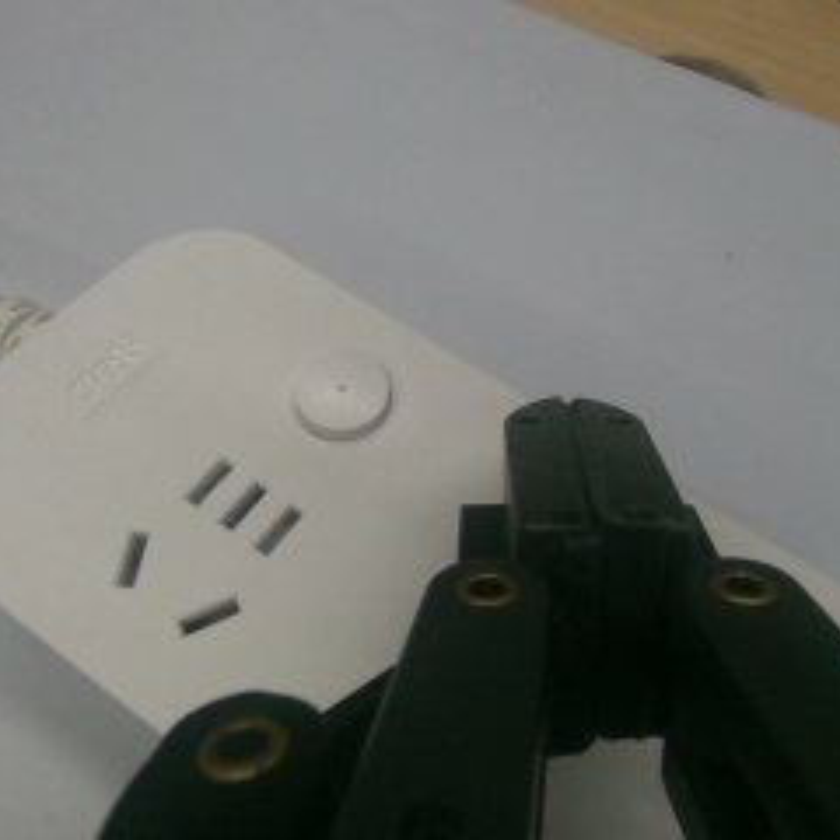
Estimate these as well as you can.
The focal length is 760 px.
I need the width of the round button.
0.014 meters
